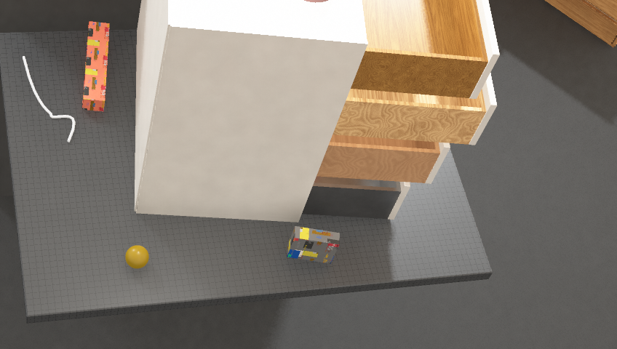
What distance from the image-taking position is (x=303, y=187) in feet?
7.376

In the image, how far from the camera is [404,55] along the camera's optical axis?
1972 mm

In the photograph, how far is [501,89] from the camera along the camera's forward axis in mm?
3704

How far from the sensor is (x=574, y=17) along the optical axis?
392.4 centimetres

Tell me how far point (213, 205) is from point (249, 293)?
0.183 metres

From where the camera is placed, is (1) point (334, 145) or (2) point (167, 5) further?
(1) point (334, 145)

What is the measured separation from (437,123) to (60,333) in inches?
49.02

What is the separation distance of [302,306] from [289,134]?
1087 millimetres

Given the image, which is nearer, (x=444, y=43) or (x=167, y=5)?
(x=167, y=5)

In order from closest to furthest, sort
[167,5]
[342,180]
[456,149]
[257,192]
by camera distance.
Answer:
[167,5] → [257,192] → [342,180] → [456,149]

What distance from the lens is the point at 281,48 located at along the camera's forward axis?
191.2 cm

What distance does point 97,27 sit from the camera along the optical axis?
8.112 feet

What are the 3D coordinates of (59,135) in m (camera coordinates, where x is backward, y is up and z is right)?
(-2.345, 0.076, -0.488)

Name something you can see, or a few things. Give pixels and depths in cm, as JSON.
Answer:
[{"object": "ball", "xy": [137, 257], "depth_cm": 218.2}]

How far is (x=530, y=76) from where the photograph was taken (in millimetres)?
3760

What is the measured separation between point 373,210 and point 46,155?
0.646 metres

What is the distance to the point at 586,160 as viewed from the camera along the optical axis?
3.613 m

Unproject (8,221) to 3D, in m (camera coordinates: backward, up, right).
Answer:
(-3.069, -0.120, -0.769)
